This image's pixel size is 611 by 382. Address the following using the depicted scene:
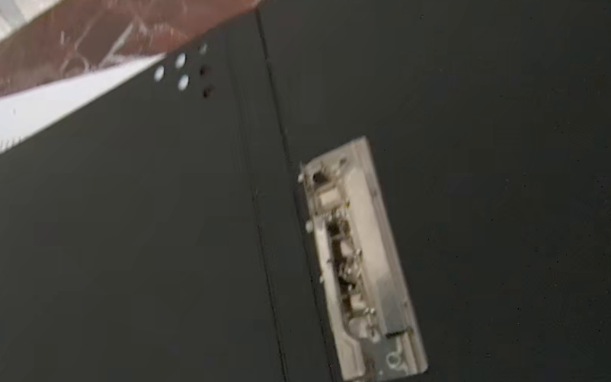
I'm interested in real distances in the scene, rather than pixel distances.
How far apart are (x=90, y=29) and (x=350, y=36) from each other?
0.633 feet

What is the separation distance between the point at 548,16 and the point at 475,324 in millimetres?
121

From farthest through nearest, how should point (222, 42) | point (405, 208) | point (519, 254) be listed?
point (222, 42), point (405, 208), point (519, 254)

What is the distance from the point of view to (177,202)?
10.72 inches

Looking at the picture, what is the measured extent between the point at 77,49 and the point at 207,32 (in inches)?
4.40

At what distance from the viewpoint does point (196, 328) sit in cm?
23.8

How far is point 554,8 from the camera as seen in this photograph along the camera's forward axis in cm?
25.0

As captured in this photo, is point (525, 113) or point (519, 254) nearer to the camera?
point (519, 254)

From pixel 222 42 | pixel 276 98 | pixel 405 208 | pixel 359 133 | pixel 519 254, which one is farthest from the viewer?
pixel 222 42

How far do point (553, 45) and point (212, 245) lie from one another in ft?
0.519

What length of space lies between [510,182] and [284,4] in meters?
0.150

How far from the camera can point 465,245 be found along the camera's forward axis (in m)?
0.218

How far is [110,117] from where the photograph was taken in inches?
12.41

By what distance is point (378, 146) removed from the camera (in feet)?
0.815

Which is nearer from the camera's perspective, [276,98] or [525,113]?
[525,113]

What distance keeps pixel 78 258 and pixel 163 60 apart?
0.122 meters

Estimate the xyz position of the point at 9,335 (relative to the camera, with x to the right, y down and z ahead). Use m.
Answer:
(-0.178, 0.080, 0.273)

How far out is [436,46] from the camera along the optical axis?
260 mm

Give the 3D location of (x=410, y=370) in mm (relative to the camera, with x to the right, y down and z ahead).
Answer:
(38, 65, 203)

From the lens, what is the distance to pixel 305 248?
0.239 m

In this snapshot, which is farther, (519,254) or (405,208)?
(405,208)

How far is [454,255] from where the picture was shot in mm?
218

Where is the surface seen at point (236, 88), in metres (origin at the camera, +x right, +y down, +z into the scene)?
(-0.040, -0.050, 0.290)
